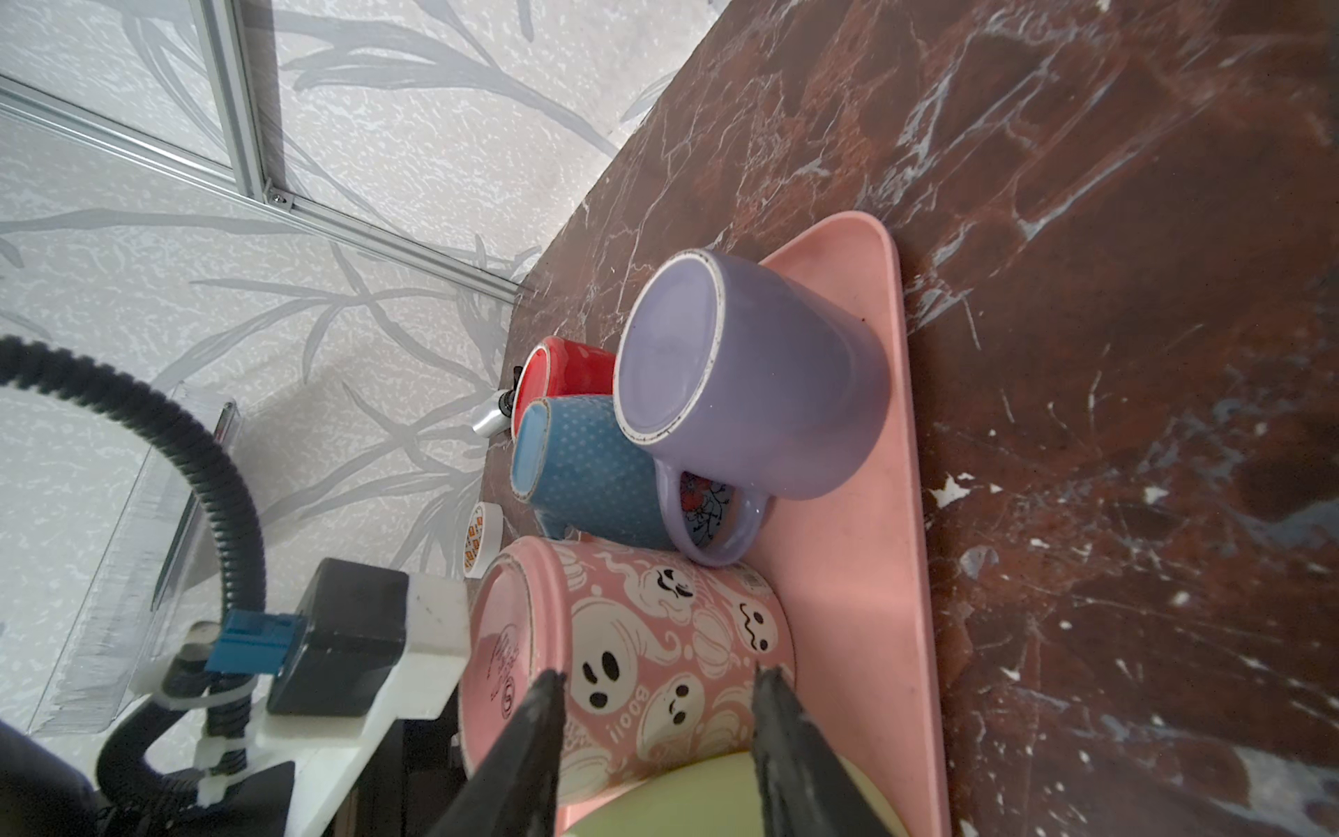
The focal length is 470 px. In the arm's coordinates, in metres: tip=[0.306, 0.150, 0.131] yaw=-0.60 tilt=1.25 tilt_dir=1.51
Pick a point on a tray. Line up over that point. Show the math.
Tray: at (869, 579)
Where the gripper would land: (936, 685)
Offset right in the image ≈ -0.022 m
Offset up in the image ≈ 0.034 m
Image right, in the arm's axes = (cos(yaw), sin(yaw)) = (cos(-0.60), sin(-0.60)) = (0.825, -0.565)
Image up, in the arm's axes = (-sin(yaw), cos(yaw)) = (0.565, 0.825)
Move = offset right × image right + offset up × image up = -0.022 × (0.825, -0.565) + 0.034 × (0.565, 0.825) = (0.001, 0.040) m
New position = tip + move = (0.306, 0.150) + (0.001, 0.040) = (0.307, 0.190) m
Distance to move = √(0.001² + 0.040²) = 0.040 m
Already lined up (within 0.02 m)? 0.040 ≥ 0.02, so no
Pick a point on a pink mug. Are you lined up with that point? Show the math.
Pink mug: at (637, 653)
Where the gripper would land: (936, 685)
Offset right in the image ≈ -0.062 m
Offset up in the image ≈ 0.010 m
Image right, in the arm's axes = (cos(yaw), sin(yaw)) = (cos(-0.60), sin(-0.60)) = (0.825, -0.565)
Image up, in the arm's axes = (-sin(yaw), cos(yaw)) = (0.565, 0.825)
Move = offset right × image right + offset up × image up = -0.062 × (0.825, -0.565) + 0.010 × (0.565, 0.825) = (-0.045, 0.043) m
New position = tip + move = (0.306, 0.150) + (-0.045, 0.043) = (0.261, 0.193) m
Distance to move = √((-0.045)² + 0.043²) = 0.062 m
Lined up (within 0.02 m)? 0.062 ≥ 0.02, so no
